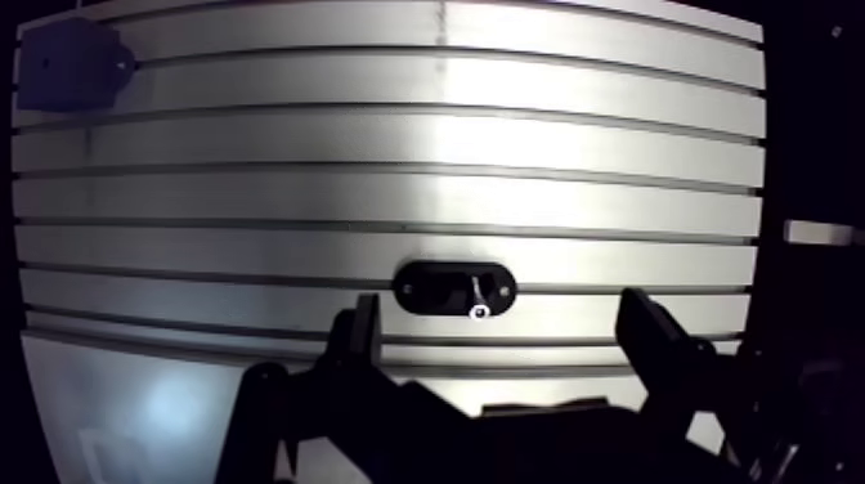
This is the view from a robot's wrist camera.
**How is the short silvery bolt positioned relative to the camera? Give its x, y, z in centimetres, where the axes are x forward, y left, z up.**
(37.9, -5.1, -4.0)

